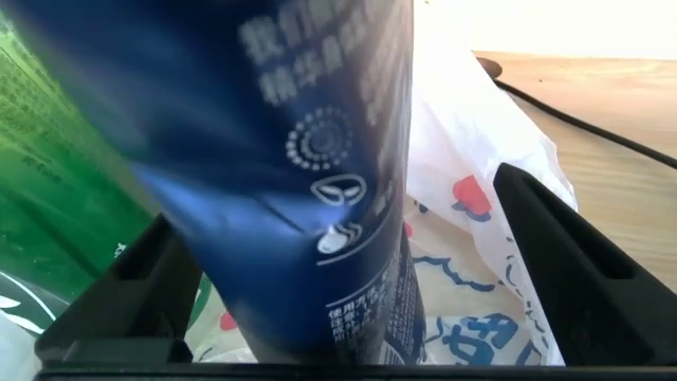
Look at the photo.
In the comparison between point (70, 131) and point (527, 34), the closer to the camera is point (70, 131).
The range from the camera to point (624, 22) is 0.315m.
Point (616, 276) appears at a camera distance of 0.080m.
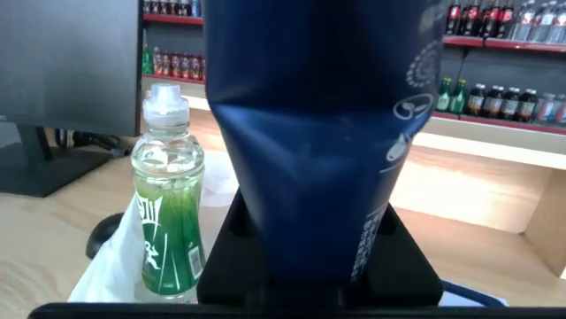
In the comparison between point (153, 135) and point (521, 286), the closer to the camera is point (153, 135).
The range from the camera to point (523, 188) is 0.500m.
Point (451, 256) appears at a camera distance of 0.454m.
